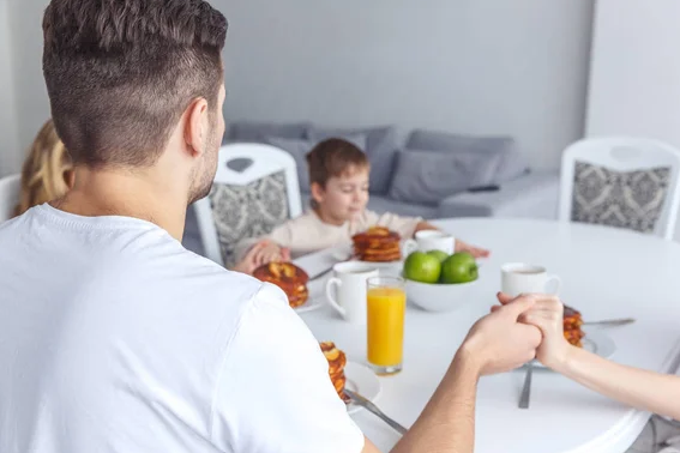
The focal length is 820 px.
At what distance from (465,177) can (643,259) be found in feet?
7.24

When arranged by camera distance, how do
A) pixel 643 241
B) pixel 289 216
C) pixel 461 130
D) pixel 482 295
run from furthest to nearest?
pixel 461 130
pixel 289 216
pixel 643 241
pixel 482 295

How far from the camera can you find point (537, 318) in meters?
1.25

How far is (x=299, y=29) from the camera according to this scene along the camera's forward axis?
212 inches

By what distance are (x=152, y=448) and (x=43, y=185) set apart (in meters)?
1.25

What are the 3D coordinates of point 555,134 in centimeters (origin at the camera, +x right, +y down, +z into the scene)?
(117, -50, 445)

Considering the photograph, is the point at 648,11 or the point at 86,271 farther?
the point at 648,11

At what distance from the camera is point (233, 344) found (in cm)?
71

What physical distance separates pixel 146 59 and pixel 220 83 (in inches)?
3.9

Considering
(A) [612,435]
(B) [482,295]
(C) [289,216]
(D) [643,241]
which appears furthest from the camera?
(C) [289,216]

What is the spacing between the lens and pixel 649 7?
3921 mm

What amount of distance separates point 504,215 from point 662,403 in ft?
8.47

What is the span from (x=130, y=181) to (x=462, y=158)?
3613mm

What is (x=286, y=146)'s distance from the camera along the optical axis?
16.3 feet

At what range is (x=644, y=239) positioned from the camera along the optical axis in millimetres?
2375

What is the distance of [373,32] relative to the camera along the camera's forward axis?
504 centimetres

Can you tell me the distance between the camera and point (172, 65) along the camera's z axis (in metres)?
0.80

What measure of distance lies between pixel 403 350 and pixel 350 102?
3904 mm

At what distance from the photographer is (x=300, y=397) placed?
737 millimetres

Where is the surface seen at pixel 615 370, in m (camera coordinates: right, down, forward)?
(0.41, 0.21, 1.21)

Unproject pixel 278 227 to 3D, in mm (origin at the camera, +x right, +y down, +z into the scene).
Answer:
(-189, 2, 2546)

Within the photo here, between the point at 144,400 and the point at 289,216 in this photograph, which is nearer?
the point at 144,400

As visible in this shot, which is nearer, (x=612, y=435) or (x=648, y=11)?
(x=612, y=435)
